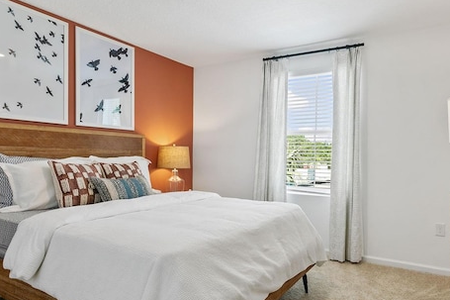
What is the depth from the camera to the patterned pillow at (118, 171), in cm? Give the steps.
Opposite edges: (102, 170), (140, 169)
Physical span parallel to the image plane ≈ 35.0 cm
Apparent span = √((140 − 102)² + (170 − 169)²) = 38 px
Focal length ≈ 310 px
Distance = focal length × physical span ÷ apparent span = 310 × 35.0 ÷ 38 = 285.5 cm
